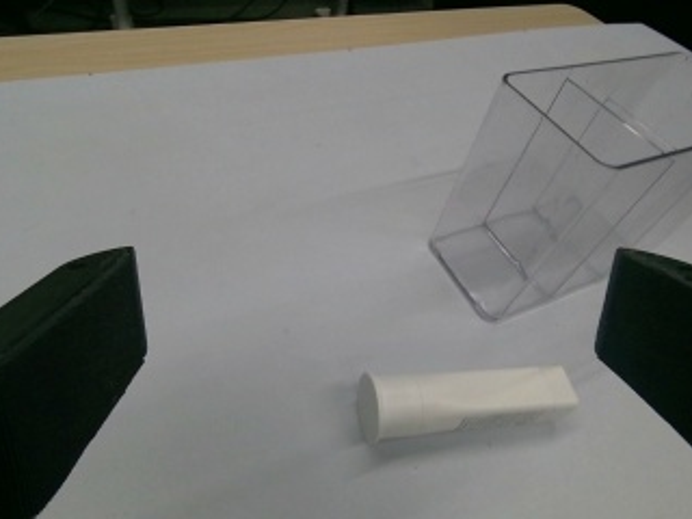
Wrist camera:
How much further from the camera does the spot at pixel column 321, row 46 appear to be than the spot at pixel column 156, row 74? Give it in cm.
10.0 cm

